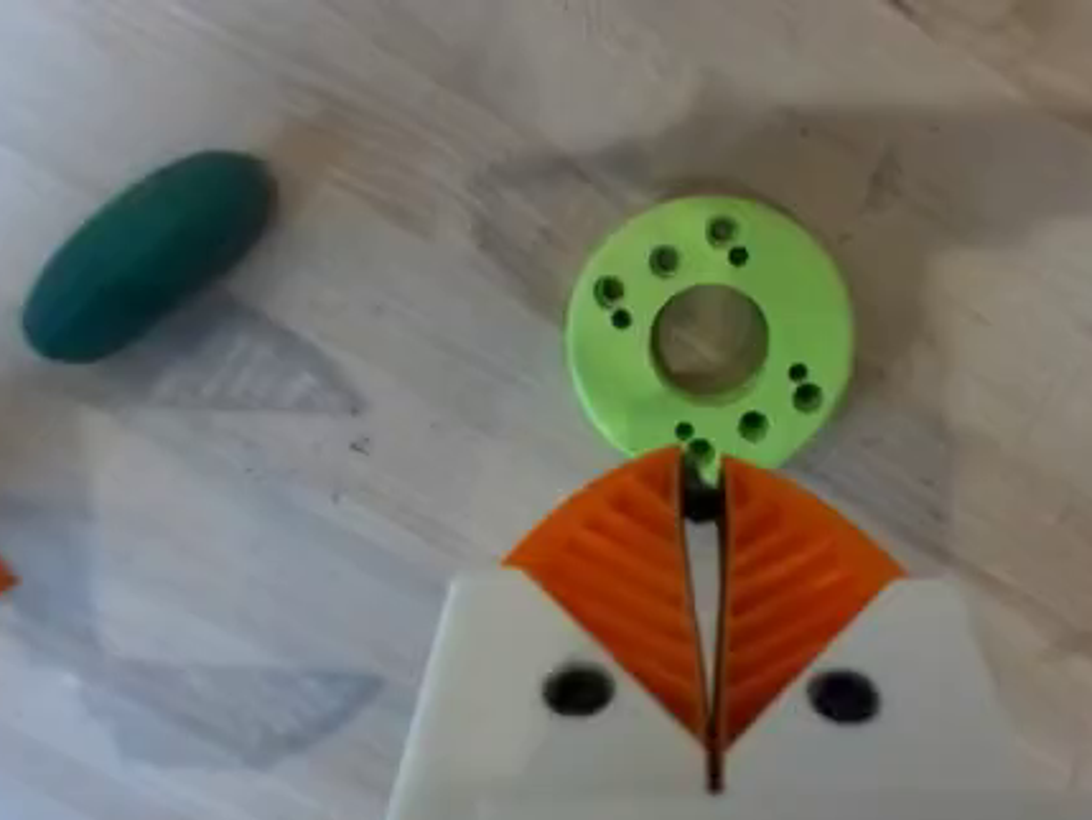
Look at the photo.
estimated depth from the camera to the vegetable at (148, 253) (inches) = 10.5
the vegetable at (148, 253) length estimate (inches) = 3.5
